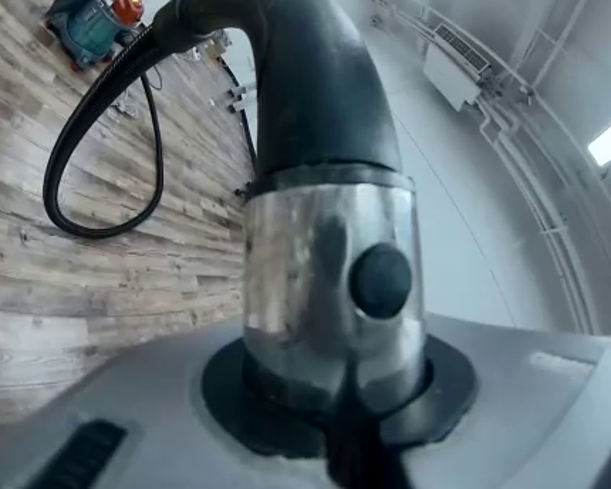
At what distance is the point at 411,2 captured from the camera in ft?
5.258

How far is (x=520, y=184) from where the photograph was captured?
4.917 ft

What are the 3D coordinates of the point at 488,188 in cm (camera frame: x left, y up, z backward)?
(-212.0, 55.0, -194.4)

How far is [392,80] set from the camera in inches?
95.98

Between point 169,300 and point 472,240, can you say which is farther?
point 472,240

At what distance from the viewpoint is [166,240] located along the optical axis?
109.4cm

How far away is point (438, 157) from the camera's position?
2160mm

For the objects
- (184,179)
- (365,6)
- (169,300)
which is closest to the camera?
(169,300)

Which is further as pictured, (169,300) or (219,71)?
(219,71)

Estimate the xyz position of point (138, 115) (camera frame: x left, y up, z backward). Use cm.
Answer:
(107.4, 72.9, -101.9)

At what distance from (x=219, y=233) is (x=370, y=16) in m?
4.429

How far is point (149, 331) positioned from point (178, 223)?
2.084 ft

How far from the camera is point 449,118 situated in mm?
2138

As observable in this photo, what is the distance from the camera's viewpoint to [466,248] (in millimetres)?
1980

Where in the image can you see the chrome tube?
[327, 292]

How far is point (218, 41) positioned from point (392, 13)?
2.946 metres

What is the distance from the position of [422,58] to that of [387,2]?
1194mm

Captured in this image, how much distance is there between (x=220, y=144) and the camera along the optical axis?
6.907 feet
